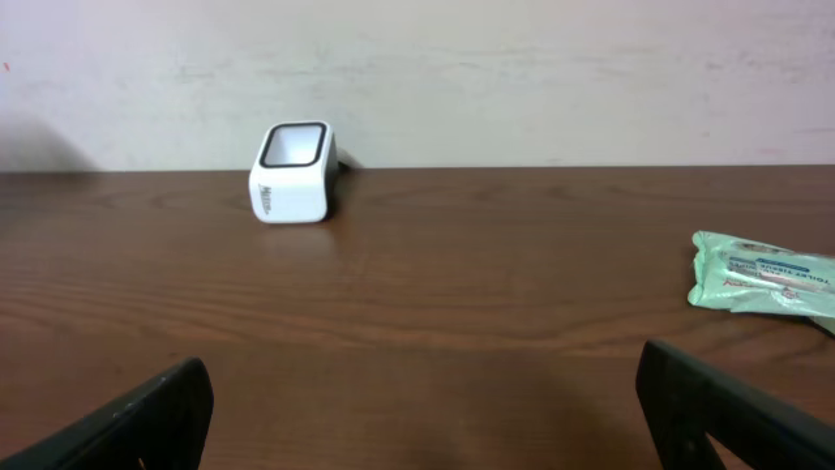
- fingers to the small white box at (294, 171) how far
- 15.9 inches.
- Say whether the teal pack is less than 30 inches from the pincer tips.
- Yes.
